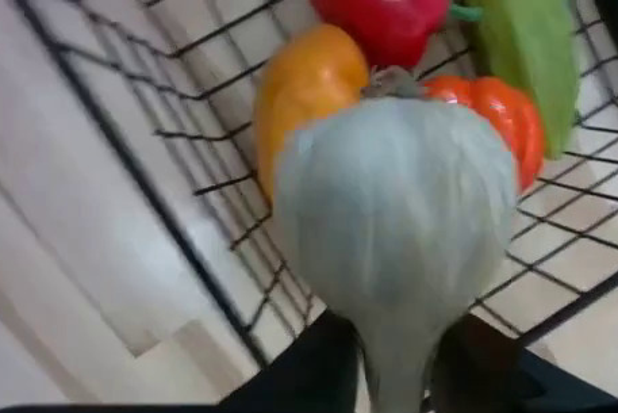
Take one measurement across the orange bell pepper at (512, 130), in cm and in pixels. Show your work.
Real size ≈ 5.6 cm
Endpoints: (460, 77), (542, 161)
Size in the image = √((542 − 460)² + (161 − 77)²) = 117 px
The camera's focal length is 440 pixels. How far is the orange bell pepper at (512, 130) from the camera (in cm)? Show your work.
Distance from the camera = focal length × real size / size in the image = 440 × 5.6 / 117 = 21.1 cm
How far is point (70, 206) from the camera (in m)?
0.244
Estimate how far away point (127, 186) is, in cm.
24.8
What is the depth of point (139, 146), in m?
0.247
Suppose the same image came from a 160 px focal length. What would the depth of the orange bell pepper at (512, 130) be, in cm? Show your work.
Distance from the camera = focal length × real size / size in the image = 160 × 5.6 / 117 = 7.7 cm
